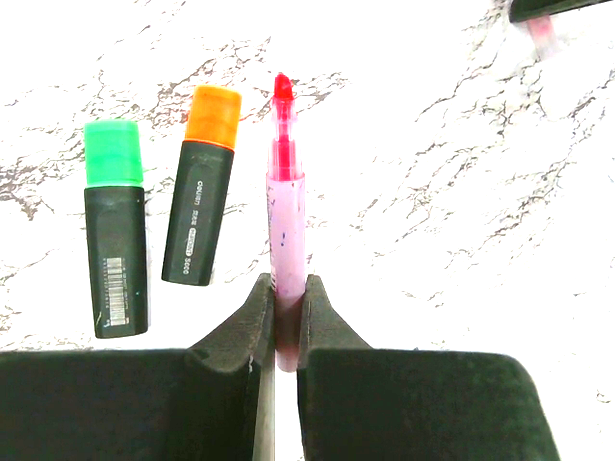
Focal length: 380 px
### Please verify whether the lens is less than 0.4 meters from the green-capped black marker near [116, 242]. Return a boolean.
True

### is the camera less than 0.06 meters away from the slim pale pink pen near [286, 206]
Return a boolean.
False

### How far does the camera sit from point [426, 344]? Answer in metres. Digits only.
0.223

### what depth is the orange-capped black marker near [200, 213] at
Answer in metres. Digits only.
0.193

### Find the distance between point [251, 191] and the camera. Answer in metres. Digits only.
0.214

